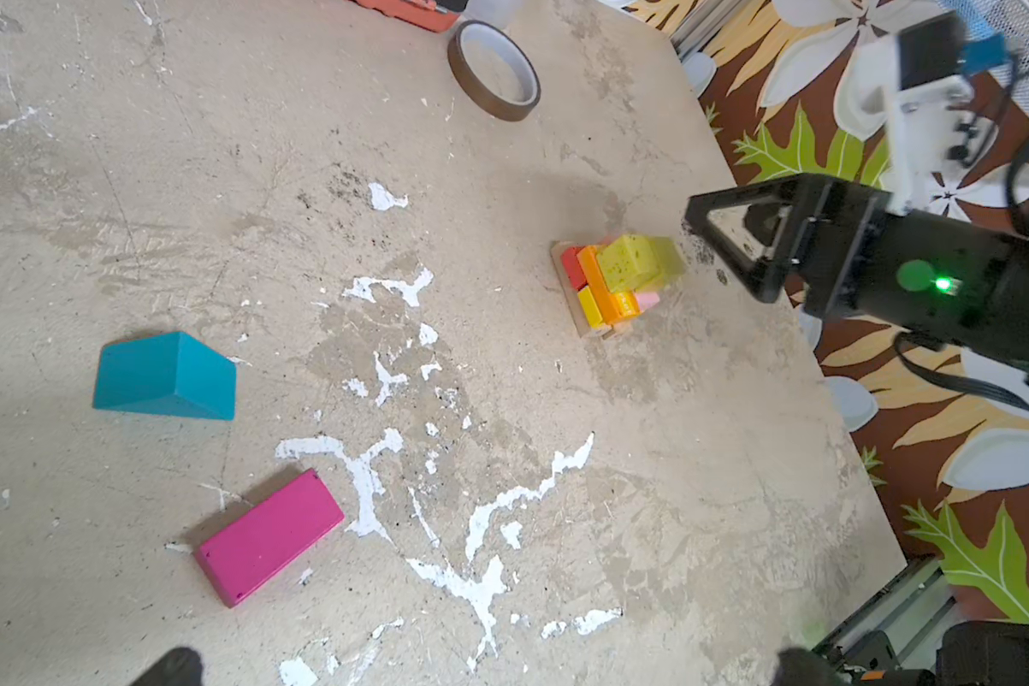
Would a person carrying the magenta block at (269, 536) over to the wood block tower have to move it toward the right or the left side of the photo? Format: JSON

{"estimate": "right"}

Toward which side of the frame must the wood block tower be moved to get to the teal roof block at (167, 378)? Say left or right. Format: JSON

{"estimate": "left"}

Relative to the photo, should the magenta block at (269, 536) be pushed down or up so it arrives at the teal roof block at (167, 378)? Format: JSON

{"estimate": "up"}

If the robot picked up the wood block tower, which way would it have to carry it in the image to reach the magenta block at (269, 536), down or up? Format: JSON

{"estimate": "down"}

Would the robot find the magenta block at (269, 536) too wide for its fingers, which open to 3 in? Format: JSON

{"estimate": false}

would the wood block tower travel farther from the camera or closer to it on its way to the teal roof block at (167, 378)? Format: JSON

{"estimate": "closer"}

